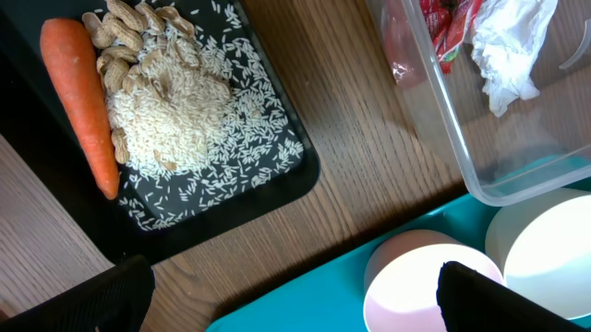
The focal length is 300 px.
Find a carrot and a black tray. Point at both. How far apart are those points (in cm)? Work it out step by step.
Carrot: pixel (68, 54), depth ≈ 19.8 cm
Black tray: pixel (35, 128), depth ≈ 22.4 cm
Gap in the image plane ≈ 6.4 cm
Depth gap = 22.4 - 19.8 = 2.6 cm
Total distance = √(gap in the image plane² + depth gap²) = √(6.4² + 2.6²) = 6.9 cm
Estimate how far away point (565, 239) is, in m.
0.238
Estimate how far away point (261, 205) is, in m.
0.255
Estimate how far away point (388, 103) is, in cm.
24.7
